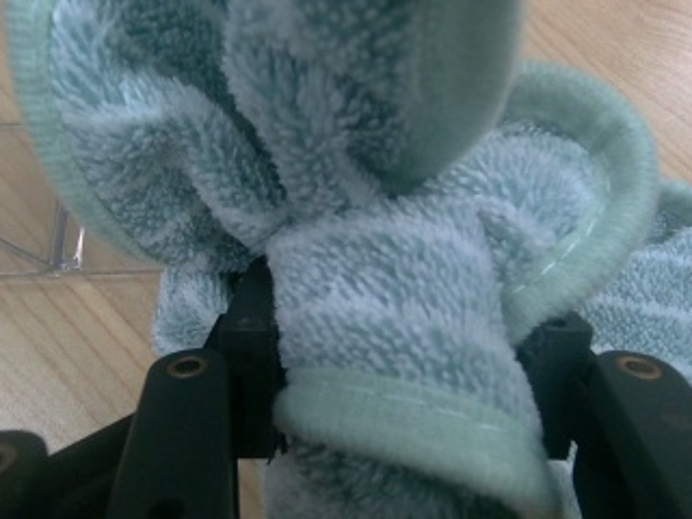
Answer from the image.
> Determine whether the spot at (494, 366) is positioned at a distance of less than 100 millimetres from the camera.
yes
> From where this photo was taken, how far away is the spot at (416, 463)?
roughly 61 millimetres
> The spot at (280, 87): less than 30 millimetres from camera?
no
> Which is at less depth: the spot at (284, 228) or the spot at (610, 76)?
the spot at (284, 228)
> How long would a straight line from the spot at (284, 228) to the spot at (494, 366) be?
roughly 39 millimetres
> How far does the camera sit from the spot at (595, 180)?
roughly 83 millimetres
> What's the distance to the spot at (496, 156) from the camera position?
roughly 80 millimetres
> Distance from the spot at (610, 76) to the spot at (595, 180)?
roughly 92 millimetres
